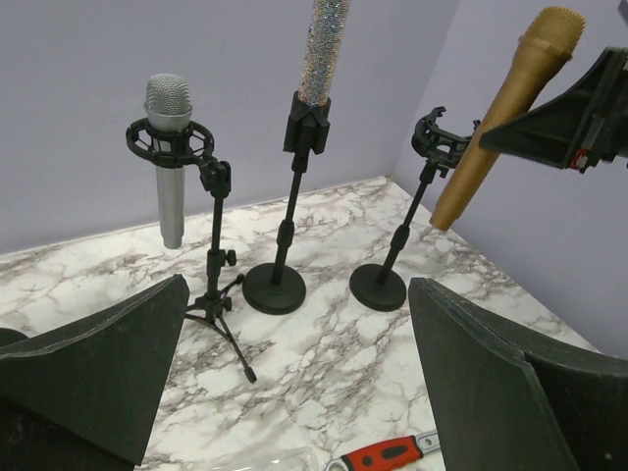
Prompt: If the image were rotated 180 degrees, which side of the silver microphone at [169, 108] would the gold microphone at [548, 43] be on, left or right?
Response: left

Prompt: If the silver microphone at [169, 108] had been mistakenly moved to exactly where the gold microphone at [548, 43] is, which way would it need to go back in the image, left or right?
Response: left

